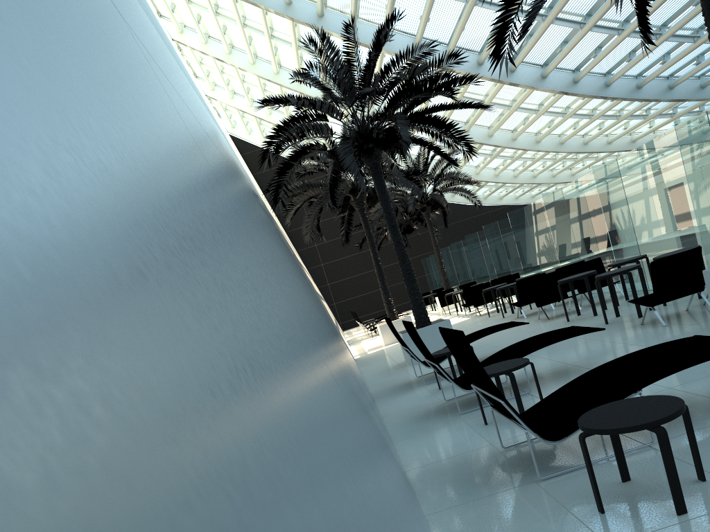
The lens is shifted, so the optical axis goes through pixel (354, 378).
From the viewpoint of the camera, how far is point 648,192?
36.0ft

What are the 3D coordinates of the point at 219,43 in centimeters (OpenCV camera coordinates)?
(-515, -1272, 2296)

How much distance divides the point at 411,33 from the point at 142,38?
16272mm

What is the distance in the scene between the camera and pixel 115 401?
1.48 ft

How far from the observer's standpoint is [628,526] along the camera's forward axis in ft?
10.4

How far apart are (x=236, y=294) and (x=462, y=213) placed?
37067 millimetres

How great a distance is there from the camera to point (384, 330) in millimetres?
17999

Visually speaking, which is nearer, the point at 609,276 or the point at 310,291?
the point at 609,276

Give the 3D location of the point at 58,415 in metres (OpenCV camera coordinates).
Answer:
(-0.18, 0.02, 0.36)

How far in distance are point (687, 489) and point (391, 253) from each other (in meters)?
34.2

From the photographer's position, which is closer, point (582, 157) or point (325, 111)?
point (325, 111)

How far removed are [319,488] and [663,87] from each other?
69.1ft

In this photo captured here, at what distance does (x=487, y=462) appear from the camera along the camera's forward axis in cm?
488

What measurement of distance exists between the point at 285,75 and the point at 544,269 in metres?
13.2

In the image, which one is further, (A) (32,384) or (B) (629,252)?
(B) (629,252)

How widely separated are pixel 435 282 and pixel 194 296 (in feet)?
112

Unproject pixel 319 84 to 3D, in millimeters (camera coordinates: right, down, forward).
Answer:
(-630, -5184, 10665)

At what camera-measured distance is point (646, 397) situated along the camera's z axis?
3524 millimetres

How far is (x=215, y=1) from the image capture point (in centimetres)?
1978

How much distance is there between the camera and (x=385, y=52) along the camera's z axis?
694 inches

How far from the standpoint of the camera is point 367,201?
18.6 metres

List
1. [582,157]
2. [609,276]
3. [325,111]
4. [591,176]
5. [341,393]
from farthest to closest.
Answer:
[582,157], [591,176], [325,111], [609,276], [341,393]

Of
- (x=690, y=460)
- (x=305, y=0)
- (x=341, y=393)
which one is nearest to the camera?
(x=341, y=393)
